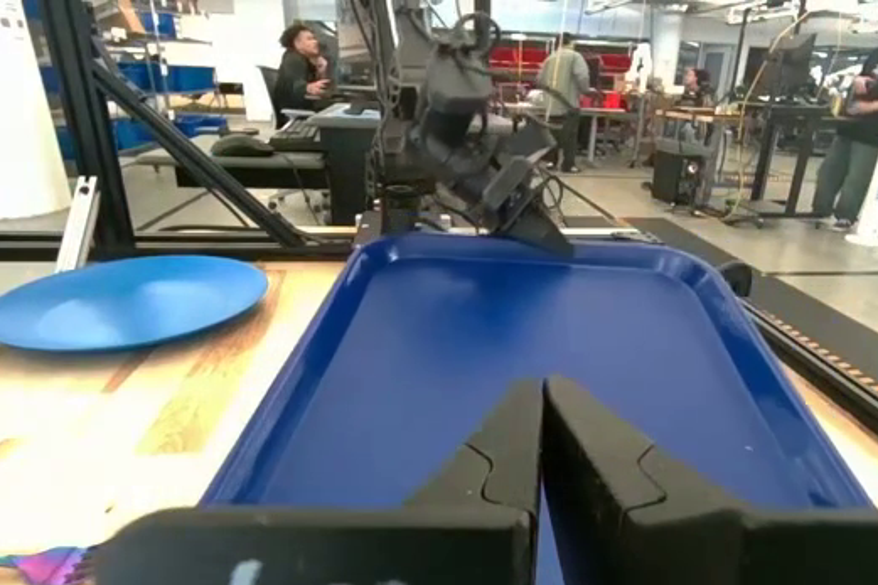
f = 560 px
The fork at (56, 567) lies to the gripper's left.
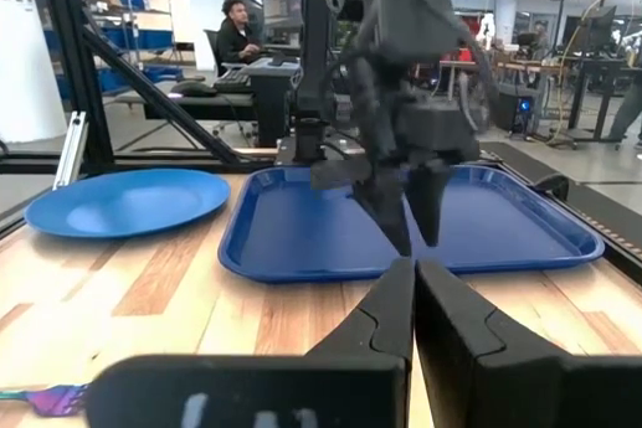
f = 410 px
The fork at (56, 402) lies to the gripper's left.
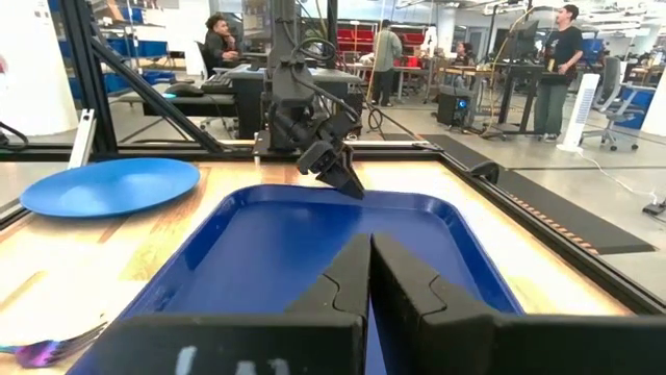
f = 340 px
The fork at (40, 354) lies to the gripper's left.
